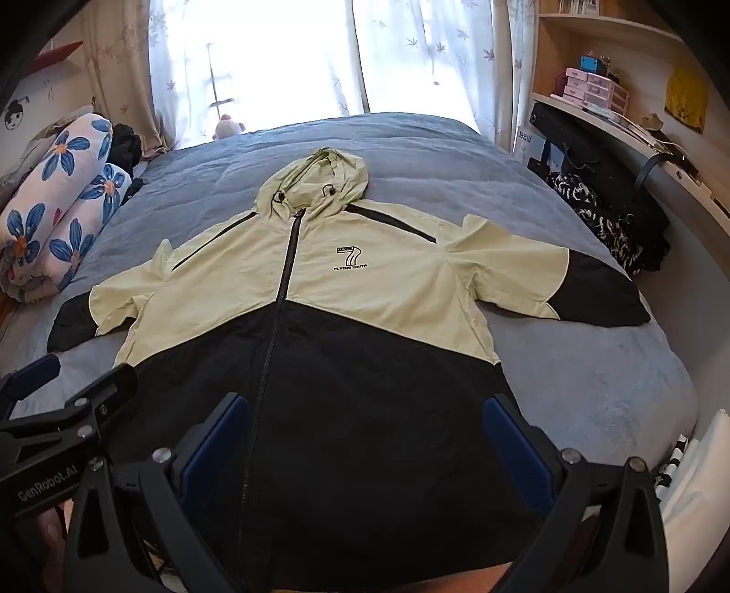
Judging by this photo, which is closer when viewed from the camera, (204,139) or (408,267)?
(408,267)

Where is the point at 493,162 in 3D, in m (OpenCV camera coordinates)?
(0.401, -0.473, 0.719)

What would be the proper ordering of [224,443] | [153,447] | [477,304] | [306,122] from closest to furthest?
1. [224,443]
2. [153,447]
3. [477,304]
4. [306,122]

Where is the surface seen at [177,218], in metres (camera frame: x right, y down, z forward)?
(-0.508, -0.255, 0.598)

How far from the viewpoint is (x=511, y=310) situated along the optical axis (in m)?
0.357

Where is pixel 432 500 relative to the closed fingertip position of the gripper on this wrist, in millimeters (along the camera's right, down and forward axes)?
(57, 128, 71)

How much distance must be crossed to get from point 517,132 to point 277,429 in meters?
1.624

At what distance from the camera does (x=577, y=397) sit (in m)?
0.264

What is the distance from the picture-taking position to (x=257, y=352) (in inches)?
12.94

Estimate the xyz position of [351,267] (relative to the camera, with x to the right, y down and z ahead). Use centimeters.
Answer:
(-2.3, -7.1, 43.0)

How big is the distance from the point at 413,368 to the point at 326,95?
137.3 centimetres

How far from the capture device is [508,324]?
351 mm

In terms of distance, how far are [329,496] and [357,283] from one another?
28.6cm

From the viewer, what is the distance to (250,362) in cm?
31.8

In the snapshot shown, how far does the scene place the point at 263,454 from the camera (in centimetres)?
24.0

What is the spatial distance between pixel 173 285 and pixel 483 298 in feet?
1.656

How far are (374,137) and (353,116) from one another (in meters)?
0.395

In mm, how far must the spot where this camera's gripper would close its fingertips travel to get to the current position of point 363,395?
162

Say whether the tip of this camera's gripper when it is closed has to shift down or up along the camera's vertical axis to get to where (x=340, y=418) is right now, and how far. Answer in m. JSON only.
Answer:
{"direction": "down", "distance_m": 0.069}

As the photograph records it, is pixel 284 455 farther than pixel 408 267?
No

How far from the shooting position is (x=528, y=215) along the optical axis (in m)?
0.536

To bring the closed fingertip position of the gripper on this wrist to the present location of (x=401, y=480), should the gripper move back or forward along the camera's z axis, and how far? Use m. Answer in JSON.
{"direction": "forward", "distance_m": 0.087}

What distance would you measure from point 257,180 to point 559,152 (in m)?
1.201

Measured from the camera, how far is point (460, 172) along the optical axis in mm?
668

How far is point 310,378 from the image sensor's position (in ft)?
0.988

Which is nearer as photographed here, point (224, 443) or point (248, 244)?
point (224, 443)

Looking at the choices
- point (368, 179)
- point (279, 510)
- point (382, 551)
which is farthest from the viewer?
point (368, 179)
